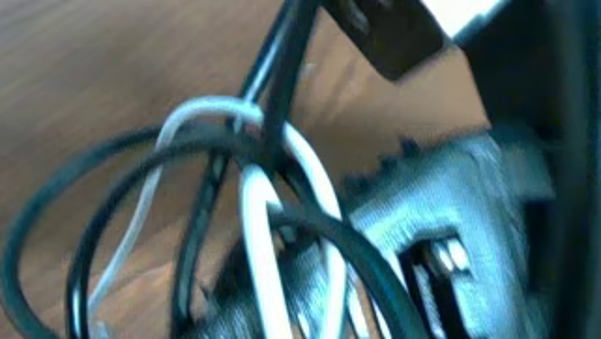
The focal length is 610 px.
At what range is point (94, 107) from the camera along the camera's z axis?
418 mm

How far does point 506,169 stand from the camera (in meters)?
0.105

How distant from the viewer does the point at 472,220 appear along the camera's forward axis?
10.3 centimetres

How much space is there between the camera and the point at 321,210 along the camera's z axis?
10.2 centimetres

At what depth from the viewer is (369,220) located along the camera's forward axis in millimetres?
104

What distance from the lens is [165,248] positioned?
1.251 feet

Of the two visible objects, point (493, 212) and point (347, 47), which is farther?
point (347, 47)

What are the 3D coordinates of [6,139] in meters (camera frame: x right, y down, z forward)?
(-0.178, -0.017, 0.388)

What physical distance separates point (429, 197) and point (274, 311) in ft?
0.107

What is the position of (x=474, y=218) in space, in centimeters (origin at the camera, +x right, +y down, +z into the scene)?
(3.0, 0.8, 10.3)

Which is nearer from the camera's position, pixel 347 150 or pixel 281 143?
pixel 281 143

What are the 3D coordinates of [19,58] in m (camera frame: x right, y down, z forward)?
(-0.183, -0.071, 0.421)

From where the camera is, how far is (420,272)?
0.105 metres

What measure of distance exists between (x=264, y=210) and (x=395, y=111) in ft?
1.336

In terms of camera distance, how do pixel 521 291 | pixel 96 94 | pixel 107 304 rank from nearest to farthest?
1. pixel 521 291
2. pixel 107 304
3. pixel 96 94

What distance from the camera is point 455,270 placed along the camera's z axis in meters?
0.102

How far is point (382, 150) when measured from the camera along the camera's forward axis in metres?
0.474

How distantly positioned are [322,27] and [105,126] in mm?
205

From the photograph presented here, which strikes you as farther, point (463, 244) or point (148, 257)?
point (148, 257)

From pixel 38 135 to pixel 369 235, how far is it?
342 mm

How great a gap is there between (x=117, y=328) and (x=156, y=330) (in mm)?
22

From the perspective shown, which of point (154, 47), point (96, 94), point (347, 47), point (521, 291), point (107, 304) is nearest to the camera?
point (521, 291)

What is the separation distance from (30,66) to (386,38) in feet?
1.123
